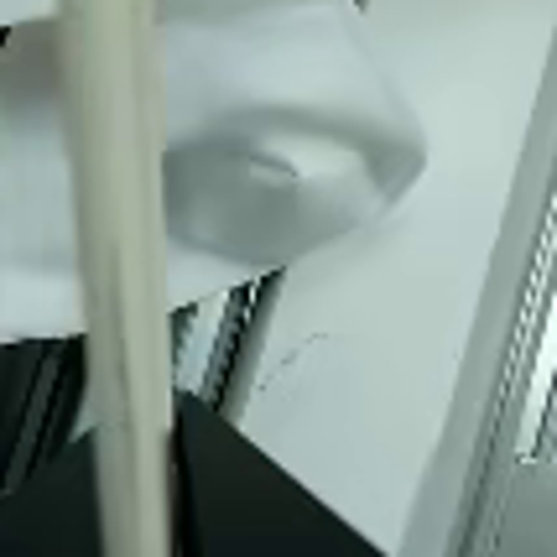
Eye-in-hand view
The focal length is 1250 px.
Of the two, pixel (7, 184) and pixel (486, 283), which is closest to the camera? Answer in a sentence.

Looking at pixel (7, 184) and pixel (486, 283), what sits nearer the lens is pixel (7, 184).

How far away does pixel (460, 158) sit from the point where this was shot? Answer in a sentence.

Seen from the camera, pixel (460, 158) lies at a depth of 364 millimetres.

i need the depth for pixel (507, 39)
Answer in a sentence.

The distance between the lens and pixel (507, 39) is 369 millimetres.

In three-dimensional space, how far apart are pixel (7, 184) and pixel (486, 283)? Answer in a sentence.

The distance from pixel (7, 184) to pixel (486, 283) is 140 millimetres.

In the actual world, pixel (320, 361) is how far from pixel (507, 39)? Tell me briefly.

Straight-line distance, pixel (320, 361) to pixel (507, 39): 109 millimetres.

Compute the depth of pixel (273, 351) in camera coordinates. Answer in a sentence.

From the lens, pixel (273, 351) is about 345 millimetres away.

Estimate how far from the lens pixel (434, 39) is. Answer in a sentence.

Pixel (434, 39) lies at roughly 361 millimetres from the camera.

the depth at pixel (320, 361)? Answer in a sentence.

The distance between the lens and pixel (320, 361) is 349 millimetres.

